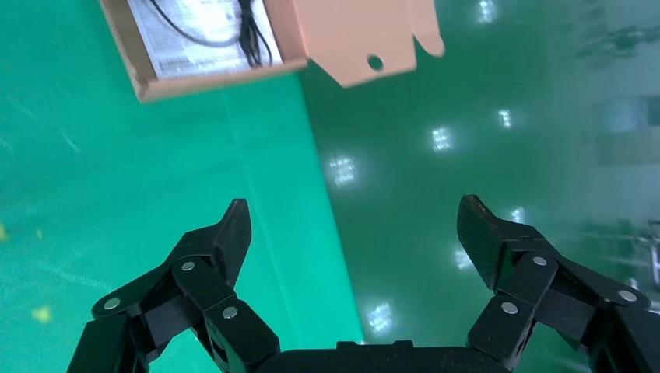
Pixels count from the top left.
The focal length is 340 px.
Which is nearer to us in this shot, the surface at column 406, row 117 or the box @ column 218, row 78?

box @ column 218, row 78

Guess how far the surface at column 452, row 47 is from the lens. Measure in centimeters. Number only.

49.5

So how far away from us is the surface at column 352, row 156 in this picture, in centimeters? Number only.

46.0

